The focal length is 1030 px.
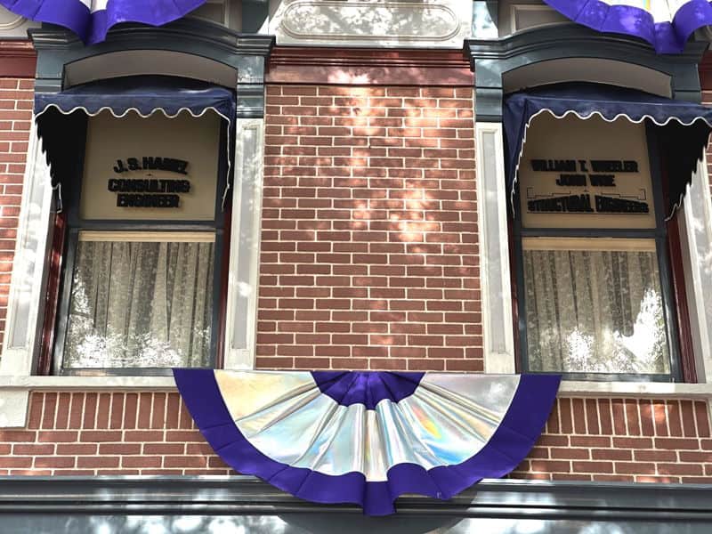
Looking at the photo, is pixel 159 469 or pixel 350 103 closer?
pixel 159 469

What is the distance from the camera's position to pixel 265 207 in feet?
25.1

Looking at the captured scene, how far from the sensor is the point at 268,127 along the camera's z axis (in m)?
7.91

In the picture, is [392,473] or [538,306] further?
[538,306]

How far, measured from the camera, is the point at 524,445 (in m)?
6.82

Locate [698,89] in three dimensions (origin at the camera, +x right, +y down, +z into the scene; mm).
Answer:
(2668, -1384, 8000)

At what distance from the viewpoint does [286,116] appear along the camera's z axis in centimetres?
796

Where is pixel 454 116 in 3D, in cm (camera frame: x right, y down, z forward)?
(77, -118, 800)

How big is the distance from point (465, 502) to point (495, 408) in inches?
26.4

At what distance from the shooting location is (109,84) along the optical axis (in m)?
8.16

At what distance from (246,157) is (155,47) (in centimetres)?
118

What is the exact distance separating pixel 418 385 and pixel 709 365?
6.78ft

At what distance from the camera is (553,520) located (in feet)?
21.8

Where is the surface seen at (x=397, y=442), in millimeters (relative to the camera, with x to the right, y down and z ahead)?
(272, 1157, 6754)

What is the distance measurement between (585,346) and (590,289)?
48 cm

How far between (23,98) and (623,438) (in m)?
5.15

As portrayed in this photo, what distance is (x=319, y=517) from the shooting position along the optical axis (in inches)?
260

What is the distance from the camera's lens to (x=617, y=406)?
7.02 metres

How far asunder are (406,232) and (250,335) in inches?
54.6

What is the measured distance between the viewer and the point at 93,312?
25.7 ft

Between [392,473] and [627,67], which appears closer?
[392,473]
